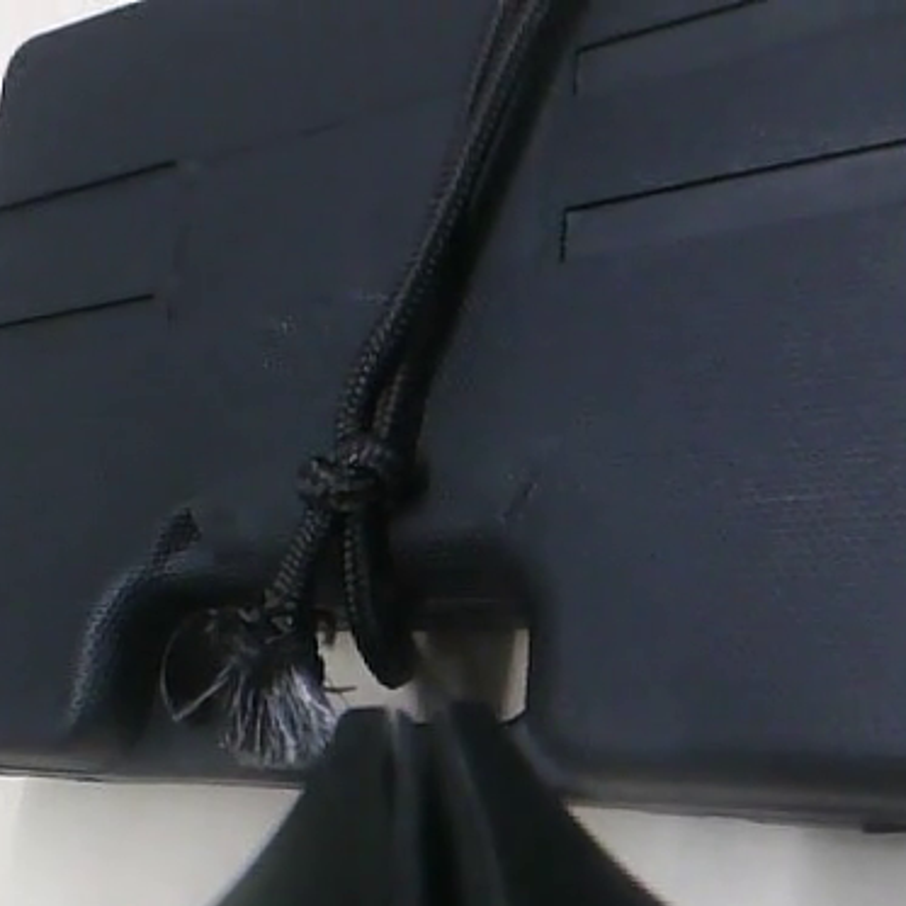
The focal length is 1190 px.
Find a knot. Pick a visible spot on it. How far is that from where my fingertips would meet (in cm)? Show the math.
Where the fingertips would meet: at (429, 847), depth: about 12.0 cm
Knot: at (360, 479), depth: about 22.4 cm
Forward = object depth - fingertip depth = 22.4 - 12.0 = 10.4 cm
Right of the fingertips: about -1.1 cm
Down from the fingertips: about -4.1 cm
Total distance = sqrt(forward^2 + right^2 + down^2) = sqrt(10.4^2 + (-1.1)^2 + (-4.1)^2) = 11.2 cm
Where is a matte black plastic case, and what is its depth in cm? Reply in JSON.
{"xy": [739, 438], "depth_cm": 20.4}
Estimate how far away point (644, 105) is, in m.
0.235
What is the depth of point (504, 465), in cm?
22.6
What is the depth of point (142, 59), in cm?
32.0
